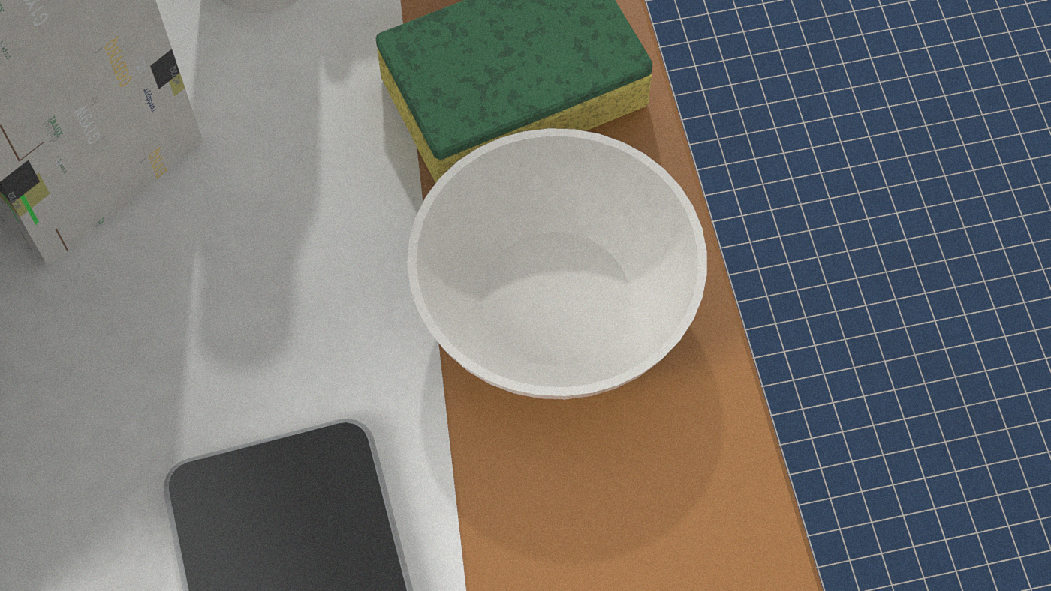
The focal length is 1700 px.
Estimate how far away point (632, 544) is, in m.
0.555
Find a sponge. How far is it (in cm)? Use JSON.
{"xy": [510, 72], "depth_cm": 60.1}
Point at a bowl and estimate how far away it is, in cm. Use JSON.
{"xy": [557, 263], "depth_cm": 59.5}
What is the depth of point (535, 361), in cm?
57.9
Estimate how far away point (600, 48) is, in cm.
60.5
